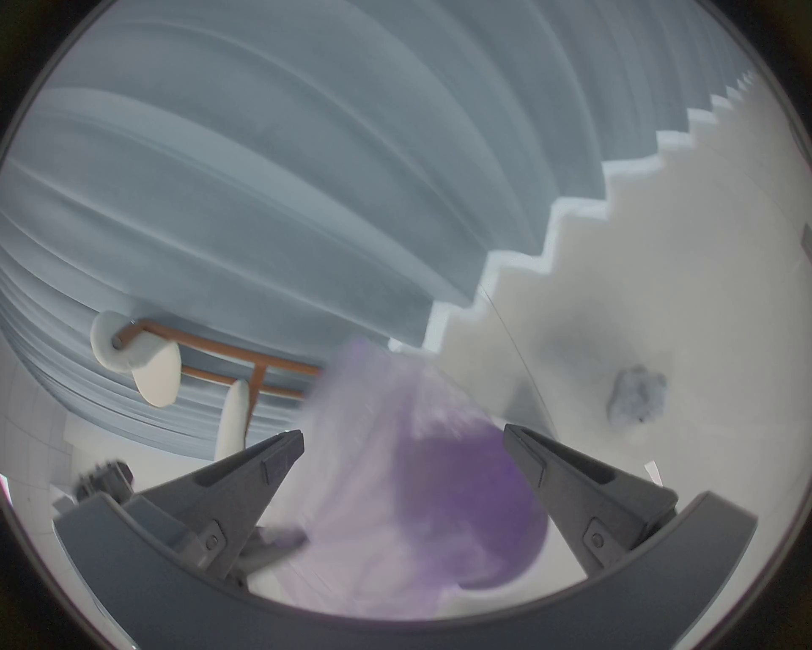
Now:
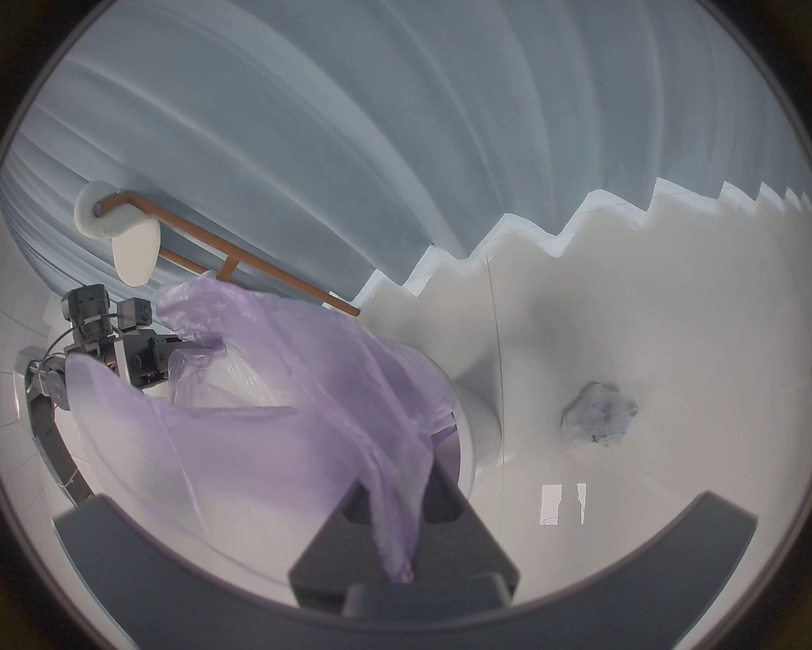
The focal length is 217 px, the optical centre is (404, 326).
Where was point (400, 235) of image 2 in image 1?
[406, 303]
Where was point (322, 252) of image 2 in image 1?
[340, 338]
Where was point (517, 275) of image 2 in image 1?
[520, 303]
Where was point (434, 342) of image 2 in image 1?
[469, 388]
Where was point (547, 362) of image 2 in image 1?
[576, 370]
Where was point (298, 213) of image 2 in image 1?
[309, 309]
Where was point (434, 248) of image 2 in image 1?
[439, 304]
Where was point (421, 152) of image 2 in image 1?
[407, 231]
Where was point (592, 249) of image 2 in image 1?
[575, 254]
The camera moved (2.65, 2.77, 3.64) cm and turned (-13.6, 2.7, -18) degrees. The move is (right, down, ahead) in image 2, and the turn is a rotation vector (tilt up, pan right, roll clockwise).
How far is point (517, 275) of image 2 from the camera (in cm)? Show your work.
In image 1: (520, 303)
Lens distortion: too large to triangulate
Estimated depth ≈ 41.3 cm
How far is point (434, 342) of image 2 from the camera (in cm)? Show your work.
In image 1: (469, 388)
Lens distortion: small
Corrected for the turn = (469, 388) rotated by (13.6, -2.7, 18) degrees = (442, 350)
Shift in x = 442 - 434 = 8 px, too small to triangulate
Estimated depth ≈ 47.8 cm
